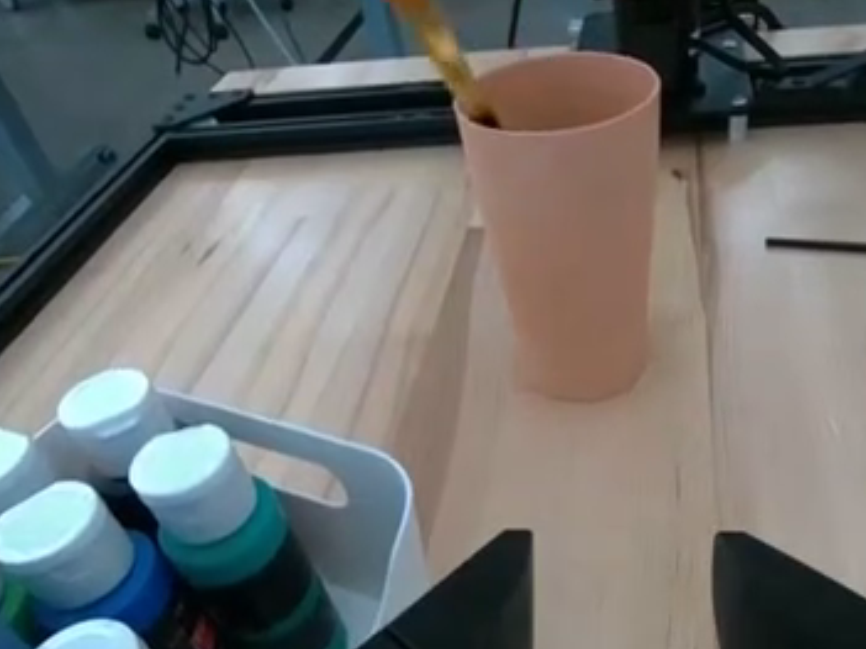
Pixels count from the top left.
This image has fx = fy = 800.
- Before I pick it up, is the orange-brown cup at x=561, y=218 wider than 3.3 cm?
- yes
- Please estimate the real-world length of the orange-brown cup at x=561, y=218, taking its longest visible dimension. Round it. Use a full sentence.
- A ruler laid along the orange-brown cup at x=561, y=218 would read about 14 cm.
